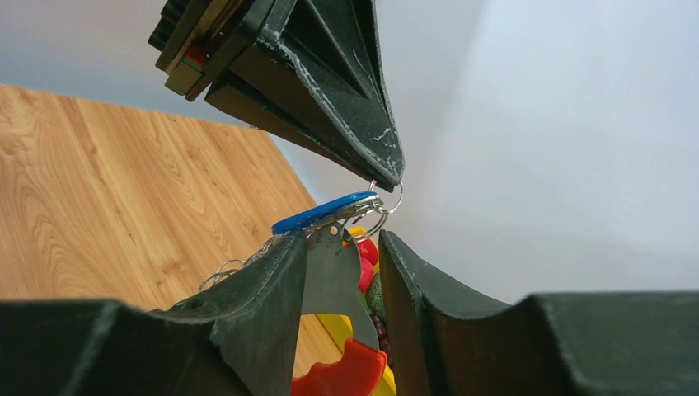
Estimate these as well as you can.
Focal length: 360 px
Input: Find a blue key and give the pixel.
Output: (326,217)
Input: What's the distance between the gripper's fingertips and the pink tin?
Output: I can't tell, because I don't see any pink tin.
